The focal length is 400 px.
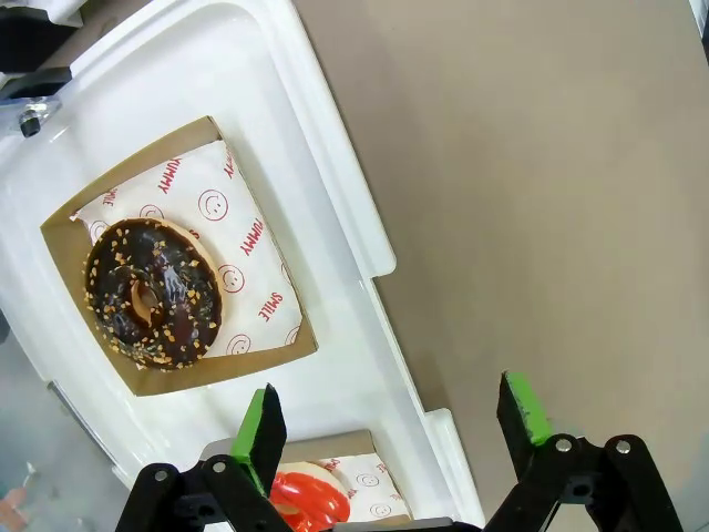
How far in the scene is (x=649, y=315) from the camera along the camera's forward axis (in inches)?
8.88

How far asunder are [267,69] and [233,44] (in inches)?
0.90

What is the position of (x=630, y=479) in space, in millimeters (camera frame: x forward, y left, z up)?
(71, -67, -50)

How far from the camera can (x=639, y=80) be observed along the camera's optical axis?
0.563 feet

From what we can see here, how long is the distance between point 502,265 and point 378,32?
0.476 feet

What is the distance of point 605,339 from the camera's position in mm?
235

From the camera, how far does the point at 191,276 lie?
0.201m

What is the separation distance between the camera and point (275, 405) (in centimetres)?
13.9

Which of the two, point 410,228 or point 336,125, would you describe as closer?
point 336,125

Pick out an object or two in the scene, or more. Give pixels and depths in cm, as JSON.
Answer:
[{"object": "chocolate donut", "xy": [153, 292], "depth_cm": 20.6}, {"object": "red donut", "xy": [305, 499], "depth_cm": 25.9}]

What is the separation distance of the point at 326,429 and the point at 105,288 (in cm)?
17.2

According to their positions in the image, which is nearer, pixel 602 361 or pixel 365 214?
pixel 365 214

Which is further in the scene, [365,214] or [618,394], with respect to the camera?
[618,394]

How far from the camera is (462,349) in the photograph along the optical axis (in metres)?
0.243

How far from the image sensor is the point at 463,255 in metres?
0.221

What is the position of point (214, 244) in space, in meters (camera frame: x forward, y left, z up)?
(0.222, 0.080, 0.016)

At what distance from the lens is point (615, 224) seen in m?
0.206

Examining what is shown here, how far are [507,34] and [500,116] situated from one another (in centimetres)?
4.6
